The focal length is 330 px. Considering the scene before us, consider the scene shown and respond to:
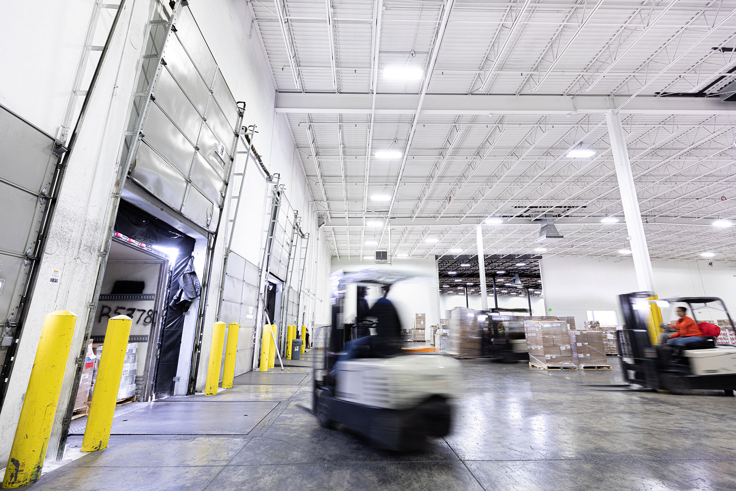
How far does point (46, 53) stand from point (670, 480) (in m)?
6.90

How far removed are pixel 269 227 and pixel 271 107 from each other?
3.95 metres

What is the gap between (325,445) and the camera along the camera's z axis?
371cm

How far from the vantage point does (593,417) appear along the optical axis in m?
5.07

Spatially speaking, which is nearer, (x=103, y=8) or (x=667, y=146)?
(x=103, y=8)

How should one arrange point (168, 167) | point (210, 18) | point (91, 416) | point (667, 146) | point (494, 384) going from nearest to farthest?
1. point (91, 416)
2. point (168, 167)
3. point (210, 18)
4. point (494, 384)
5. point (667, 146)

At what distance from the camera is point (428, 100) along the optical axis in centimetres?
1155

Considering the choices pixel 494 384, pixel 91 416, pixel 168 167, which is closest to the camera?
pixel 91 416

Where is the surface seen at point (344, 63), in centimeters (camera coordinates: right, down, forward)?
(-75, -576, 1055)

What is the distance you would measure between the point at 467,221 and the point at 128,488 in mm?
20971

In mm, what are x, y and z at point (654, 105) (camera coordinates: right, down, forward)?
(9877, -4827, 11469)

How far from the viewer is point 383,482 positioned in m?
2.86

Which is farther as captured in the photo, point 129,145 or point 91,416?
point 129,145

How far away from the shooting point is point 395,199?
19984 mm

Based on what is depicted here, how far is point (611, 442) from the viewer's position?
3947 mm

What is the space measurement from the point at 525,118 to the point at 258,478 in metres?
14.1

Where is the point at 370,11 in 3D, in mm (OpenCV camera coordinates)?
(55, -6297, 8953)

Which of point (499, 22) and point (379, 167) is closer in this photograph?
point (499, 22)

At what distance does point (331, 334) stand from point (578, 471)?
9.98 feet

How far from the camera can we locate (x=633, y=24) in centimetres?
901

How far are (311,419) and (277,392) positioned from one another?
220cm

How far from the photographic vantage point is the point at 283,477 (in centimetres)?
294

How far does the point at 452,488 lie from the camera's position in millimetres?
2756
